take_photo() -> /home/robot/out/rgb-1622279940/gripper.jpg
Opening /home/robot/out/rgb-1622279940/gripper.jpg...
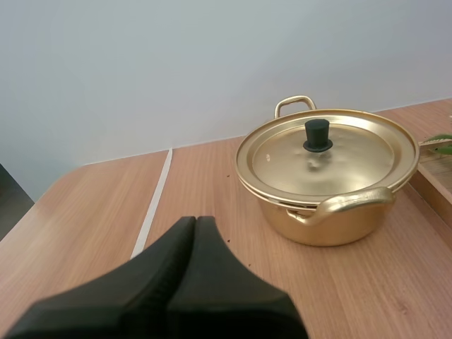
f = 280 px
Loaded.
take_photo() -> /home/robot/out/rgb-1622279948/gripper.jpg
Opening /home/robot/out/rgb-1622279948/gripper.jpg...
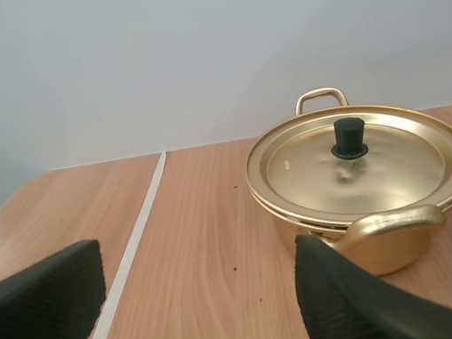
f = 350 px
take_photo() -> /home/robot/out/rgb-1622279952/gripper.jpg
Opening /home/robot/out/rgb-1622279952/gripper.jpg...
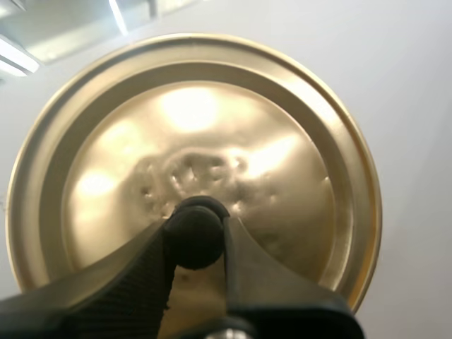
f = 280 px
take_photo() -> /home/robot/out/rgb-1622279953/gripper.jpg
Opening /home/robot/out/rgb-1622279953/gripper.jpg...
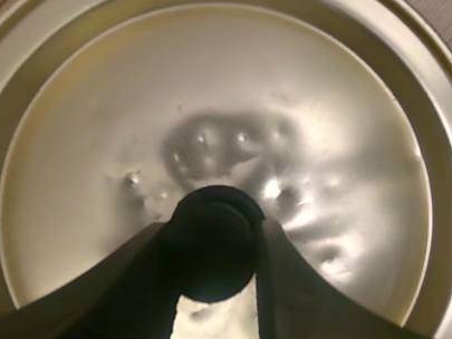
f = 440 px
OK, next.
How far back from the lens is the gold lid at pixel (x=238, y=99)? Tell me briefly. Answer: The gold lid at pixel (x=238, y=99) sits about 14.5cm away.
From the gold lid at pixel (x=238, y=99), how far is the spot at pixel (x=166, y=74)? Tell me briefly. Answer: About 2.5cm apart.
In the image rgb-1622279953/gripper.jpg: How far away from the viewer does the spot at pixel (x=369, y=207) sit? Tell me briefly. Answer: I'd estimate 14.7cm.
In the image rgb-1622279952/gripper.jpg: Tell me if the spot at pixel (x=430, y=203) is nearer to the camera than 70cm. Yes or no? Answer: yes
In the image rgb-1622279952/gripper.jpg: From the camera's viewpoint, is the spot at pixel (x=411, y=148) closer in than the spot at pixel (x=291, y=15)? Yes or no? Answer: no
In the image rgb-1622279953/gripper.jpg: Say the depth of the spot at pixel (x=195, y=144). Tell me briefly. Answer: It's roughly 14.8cm from the lens.
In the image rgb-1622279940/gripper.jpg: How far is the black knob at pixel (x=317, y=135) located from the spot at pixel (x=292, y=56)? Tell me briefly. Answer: About 21.7cm apart.
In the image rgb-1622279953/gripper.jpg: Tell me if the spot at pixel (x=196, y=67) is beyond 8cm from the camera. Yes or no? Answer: yes
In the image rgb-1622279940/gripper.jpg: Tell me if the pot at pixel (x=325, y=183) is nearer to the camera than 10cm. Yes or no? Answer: no
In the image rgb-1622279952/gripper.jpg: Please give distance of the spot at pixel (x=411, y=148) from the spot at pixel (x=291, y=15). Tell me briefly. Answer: Around 29.6cm, point to point.
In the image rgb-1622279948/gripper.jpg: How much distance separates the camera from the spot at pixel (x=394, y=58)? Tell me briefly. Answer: 42.8cm, roughly.
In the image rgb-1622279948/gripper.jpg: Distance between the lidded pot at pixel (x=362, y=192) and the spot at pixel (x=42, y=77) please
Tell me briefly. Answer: About 42.4cm.
